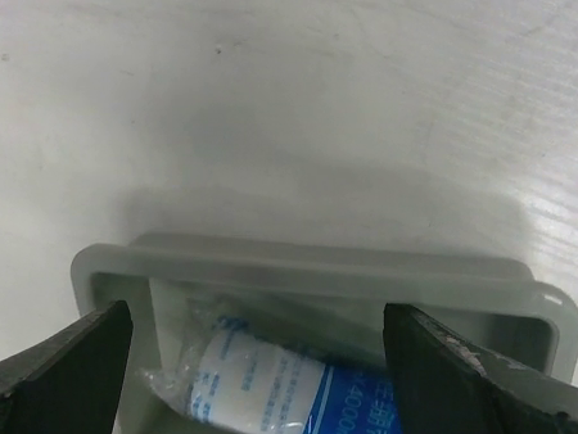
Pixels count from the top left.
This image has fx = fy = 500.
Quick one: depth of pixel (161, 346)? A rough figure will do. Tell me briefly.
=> 20 centimeters or so.
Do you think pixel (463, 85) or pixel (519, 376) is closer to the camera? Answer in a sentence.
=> It's pixel (519, 376).
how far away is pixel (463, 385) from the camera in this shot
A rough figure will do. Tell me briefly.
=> 9 centimeters.
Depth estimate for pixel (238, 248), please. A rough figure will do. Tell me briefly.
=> Approximately 17 centimeters.
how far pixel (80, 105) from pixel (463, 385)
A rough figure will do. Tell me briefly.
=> Around 15 centimeters, point to point.
